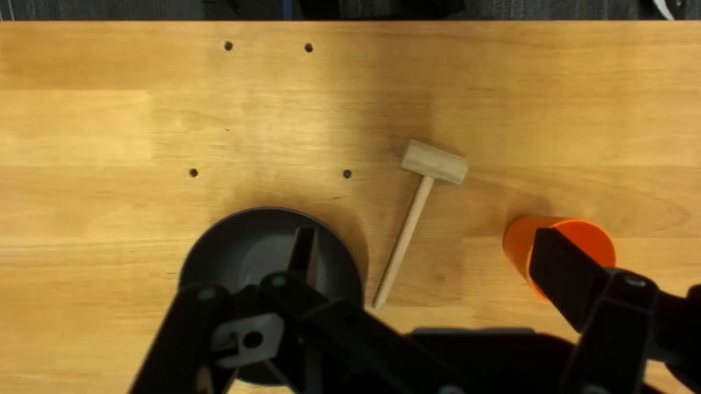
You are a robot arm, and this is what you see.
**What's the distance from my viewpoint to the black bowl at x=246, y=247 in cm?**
42.1 cm.

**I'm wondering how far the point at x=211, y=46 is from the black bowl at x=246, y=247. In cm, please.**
20.7 cm.

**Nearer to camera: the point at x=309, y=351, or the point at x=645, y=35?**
The point at x=309, y=351.

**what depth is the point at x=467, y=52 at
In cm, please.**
40.1 cm.

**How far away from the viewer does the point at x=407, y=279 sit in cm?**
43.2 cm.

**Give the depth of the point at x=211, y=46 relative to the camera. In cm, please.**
40.2 cm.

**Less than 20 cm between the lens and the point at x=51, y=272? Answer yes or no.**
No.

